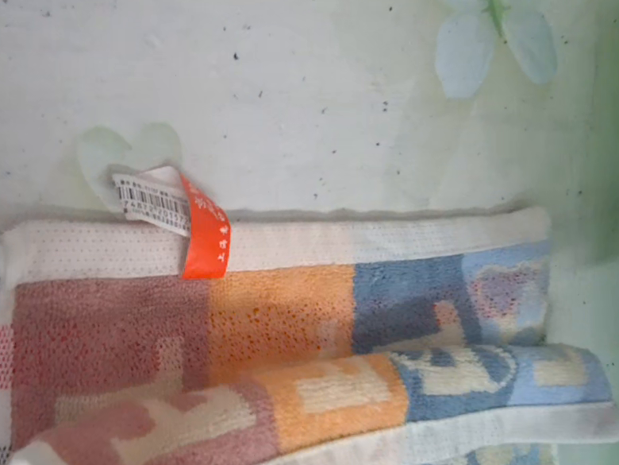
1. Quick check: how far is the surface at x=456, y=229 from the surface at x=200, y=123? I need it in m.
0.126 m
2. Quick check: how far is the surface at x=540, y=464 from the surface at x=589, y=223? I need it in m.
0.117 m
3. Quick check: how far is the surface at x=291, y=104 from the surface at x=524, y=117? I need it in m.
0.136 m
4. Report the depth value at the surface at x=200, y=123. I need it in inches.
6.6 in
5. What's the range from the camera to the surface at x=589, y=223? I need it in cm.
31.9 cm
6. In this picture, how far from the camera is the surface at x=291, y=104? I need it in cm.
19.1 cm
